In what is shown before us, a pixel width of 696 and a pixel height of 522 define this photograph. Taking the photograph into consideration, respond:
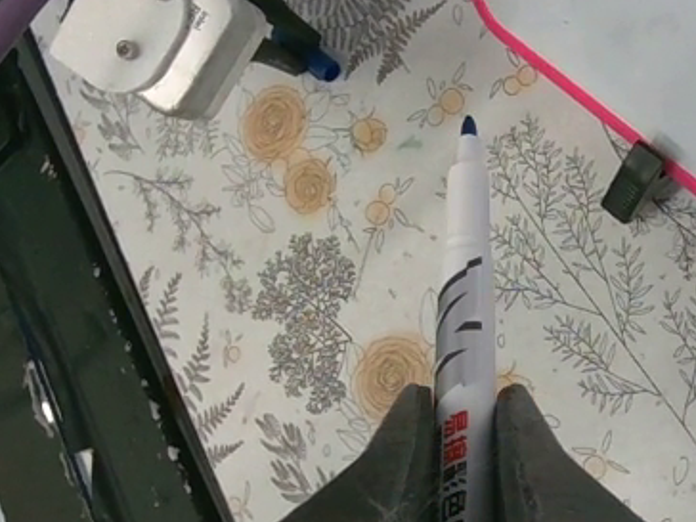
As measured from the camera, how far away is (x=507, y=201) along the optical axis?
1.159 ft

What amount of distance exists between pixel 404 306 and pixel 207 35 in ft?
0.547

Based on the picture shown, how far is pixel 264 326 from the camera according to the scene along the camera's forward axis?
0.410 meters

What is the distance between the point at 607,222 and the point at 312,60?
6.50 inches

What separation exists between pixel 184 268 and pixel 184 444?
0.090 m

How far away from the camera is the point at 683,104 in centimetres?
27.3

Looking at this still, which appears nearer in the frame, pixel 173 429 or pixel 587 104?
pixel 587 104

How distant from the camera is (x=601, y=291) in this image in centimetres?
32.4

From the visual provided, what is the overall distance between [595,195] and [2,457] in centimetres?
35.8

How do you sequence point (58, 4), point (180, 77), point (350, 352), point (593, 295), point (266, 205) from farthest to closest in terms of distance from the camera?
point (58, 4) → point (266, 205) → point (350, 352) → point (593, 295) → point (180, 77)

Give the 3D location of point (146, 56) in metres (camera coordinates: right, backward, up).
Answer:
(-0.055, -0.243, 0.057)

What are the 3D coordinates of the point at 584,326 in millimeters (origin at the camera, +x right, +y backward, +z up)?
(96, -325, -26)

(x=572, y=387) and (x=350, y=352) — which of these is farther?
(x=350, y=352)

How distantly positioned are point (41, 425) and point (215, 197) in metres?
0.161

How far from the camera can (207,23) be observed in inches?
9.52

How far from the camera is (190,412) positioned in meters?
0.427

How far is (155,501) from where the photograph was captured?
16.83 inches

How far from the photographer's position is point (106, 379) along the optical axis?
45.8 cm

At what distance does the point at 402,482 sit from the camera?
9.5cm

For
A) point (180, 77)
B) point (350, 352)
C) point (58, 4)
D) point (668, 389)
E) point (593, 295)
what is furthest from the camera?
point (58, 4)

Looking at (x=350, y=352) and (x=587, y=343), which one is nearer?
(x=587, y=343)

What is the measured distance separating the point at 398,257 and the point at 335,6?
5.27 inches

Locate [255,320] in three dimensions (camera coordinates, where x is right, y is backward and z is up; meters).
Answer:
(-0.043, -0.414, -0.029)
